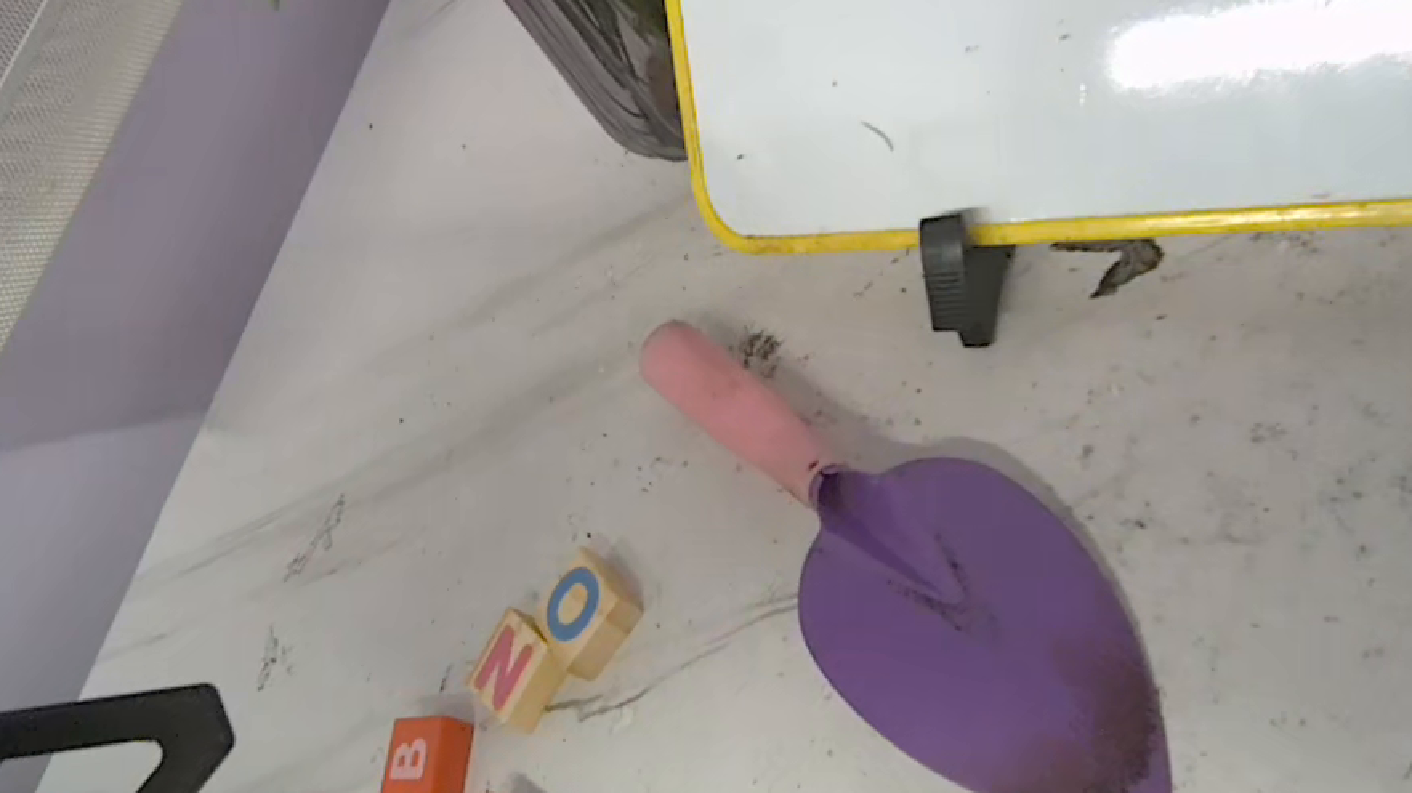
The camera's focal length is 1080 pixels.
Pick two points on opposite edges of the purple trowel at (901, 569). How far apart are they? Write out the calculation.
Physical span: about 21.0 cm
Endpoints: (642, 358), (1170, 788)
Span in the image = sqrt((1170 - 642)^2 + (788 - 358)^2) = 681 px
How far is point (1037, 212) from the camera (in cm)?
30.5
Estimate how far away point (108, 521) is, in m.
0.653
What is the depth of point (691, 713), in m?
0.344
